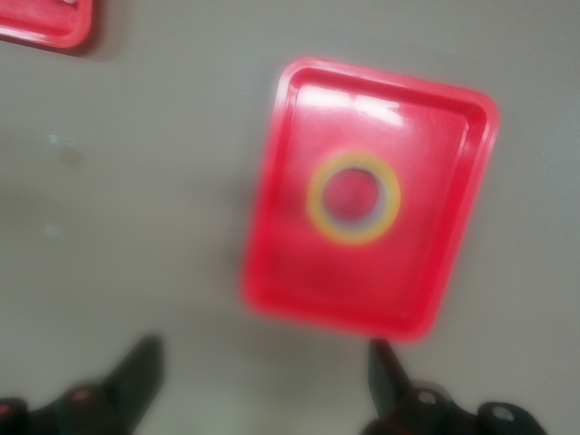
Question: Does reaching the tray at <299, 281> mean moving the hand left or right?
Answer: right

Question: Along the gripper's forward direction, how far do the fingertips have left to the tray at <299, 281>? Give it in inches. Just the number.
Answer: 12.8

